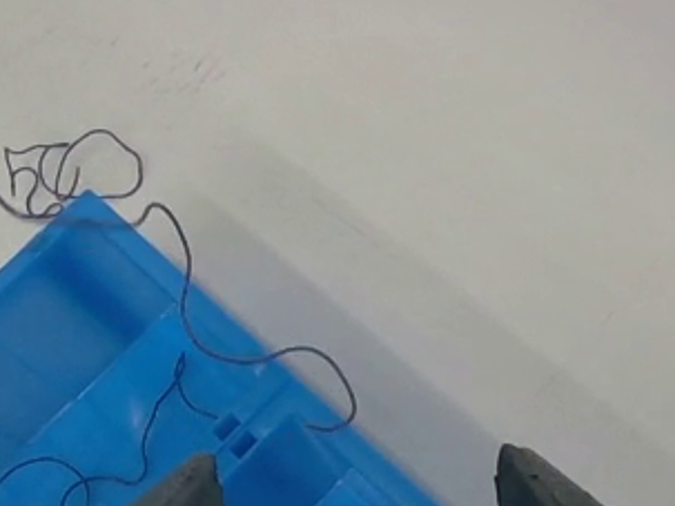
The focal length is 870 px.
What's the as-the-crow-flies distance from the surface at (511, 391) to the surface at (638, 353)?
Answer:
approx 2.8 in
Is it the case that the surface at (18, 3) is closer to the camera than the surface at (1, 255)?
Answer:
no
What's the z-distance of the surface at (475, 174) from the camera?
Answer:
That's 21.0 in.
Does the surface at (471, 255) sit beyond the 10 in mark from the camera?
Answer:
yes
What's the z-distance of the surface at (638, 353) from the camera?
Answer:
The depth is 18.2 in.
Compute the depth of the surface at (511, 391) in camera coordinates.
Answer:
Depth: 18.3 in.
